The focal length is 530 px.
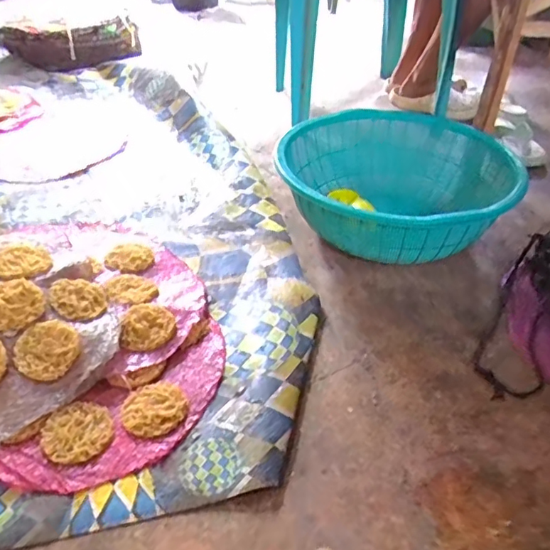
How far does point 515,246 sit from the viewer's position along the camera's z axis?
92.8cm

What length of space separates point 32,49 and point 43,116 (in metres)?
0.45

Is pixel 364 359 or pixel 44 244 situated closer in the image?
pixel 364 359

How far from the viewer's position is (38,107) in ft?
4.66

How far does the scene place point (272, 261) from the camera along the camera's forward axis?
896 mm

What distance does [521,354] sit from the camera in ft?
2.46

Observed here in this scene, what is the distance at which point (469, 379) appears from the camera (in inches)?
27.71

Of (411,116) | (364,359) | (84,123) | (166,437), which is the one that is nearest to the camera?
(166,437)

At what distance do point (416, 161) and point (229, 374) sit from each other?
635 mm

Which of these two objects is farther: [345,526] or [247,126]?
[247,126]

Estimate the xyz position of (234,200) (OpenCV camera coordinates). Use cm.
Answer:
(-8.0, -14.9, 104.6)

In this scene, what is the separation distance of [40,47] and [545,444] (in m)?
1.73

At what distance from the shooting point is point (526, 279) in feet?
2.58

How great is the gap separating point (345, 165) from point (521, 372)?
563 mm

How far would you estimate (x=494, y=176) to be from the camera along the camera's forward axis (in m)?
1.01

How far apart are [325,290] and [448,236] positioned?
0.21m

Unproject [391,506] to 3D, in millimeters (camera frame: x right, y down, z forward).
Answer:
(124, 245, 568)

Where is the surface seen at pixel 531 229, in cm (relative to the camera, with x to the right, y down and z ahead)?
(53.0, -9.5, 106.1)

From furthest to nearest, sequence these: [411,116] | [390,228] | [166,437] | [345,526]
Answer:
[411,116] > [390,228] > [166,437] > [345,526]

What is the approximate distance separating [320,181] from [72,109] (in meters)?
0.78

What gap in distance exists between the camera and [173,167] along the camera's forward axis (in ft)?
3.79

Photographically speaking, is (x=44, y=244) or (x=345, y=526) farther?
(x=44, y=244)

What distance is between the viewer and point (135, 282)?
0.82 metres
